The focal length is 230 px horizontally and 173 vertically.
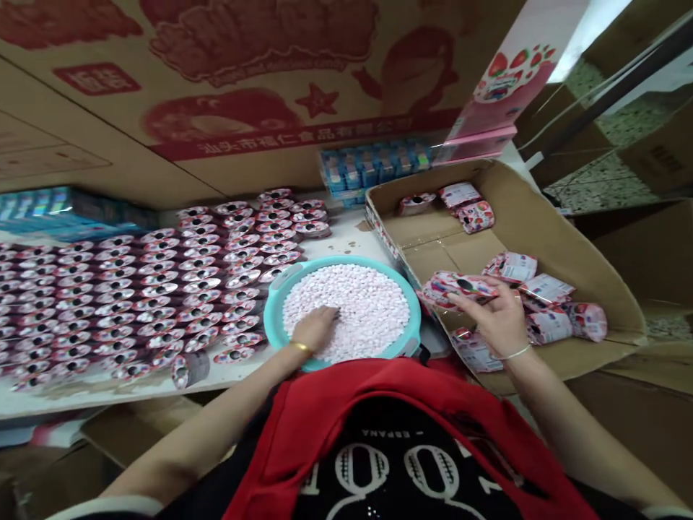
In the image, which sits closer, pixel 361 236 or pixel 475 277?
pixel 475 277

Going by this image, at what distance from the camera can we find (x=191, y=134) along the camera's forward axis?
0.375 m

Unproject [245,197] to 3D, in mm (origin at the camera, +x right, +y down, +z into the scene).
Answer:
(-277, -229, 636)

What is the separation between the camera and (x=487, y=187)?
518 millimetres

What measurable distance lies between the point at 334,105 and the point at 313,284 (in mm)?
417

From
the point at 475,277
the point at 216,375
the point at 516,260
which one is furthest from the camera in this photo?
the point at 216,375

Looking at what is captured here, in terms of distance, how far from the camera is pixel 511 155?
2.030ft

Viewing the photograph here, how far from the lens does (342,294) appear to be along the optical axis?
1.615 feet

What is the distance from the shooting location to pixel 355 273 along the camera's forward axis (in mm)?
487

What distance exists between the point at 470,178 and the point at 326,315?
1.710 ft

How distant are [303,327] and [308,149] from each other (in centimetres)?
45.3

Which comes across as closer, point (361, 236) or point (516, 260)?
point (516, 260)

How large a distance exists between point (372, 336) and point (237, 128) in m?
0.540

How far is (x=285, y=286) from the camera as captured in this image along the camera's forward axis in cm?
48.7

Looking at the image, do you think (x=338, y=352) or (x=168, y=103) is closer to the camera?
(x=168, y=103)

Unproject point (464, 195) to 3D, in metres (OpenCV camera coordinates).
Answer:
(0.282, -0.202, 0.525)

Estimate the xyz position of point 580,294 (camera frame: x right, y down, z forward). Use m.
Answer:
(0.486, 0.096, 0.448)

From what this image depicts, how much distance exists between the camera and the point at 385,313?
1.511ft

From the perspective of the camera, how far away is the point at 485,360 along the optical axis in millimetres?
420

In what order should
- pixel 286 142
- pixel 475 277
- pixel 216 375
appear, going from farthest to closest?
pixel 216 375 > pixel 286 142 > pixel 475 277

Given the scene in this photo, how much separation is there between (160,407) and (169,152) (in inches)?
51.27

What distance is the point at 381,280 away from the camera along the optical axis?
1.543 feet

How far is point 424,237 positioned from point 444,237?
0.052m
